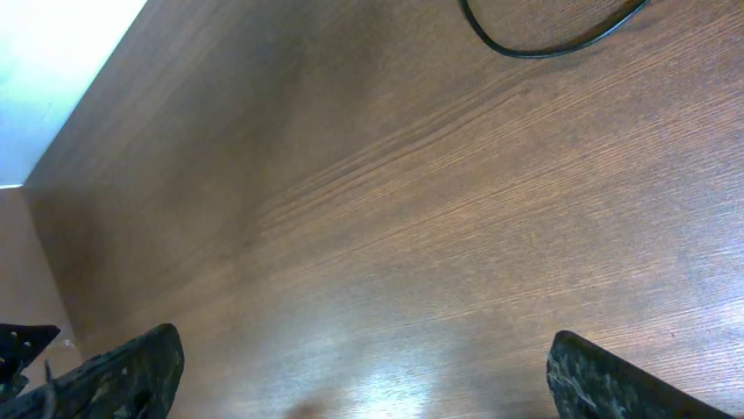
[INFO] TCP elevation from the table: 301 millimetres
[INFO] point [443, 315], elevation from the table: 0 millimetres
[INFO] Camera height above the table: 376 millimetres
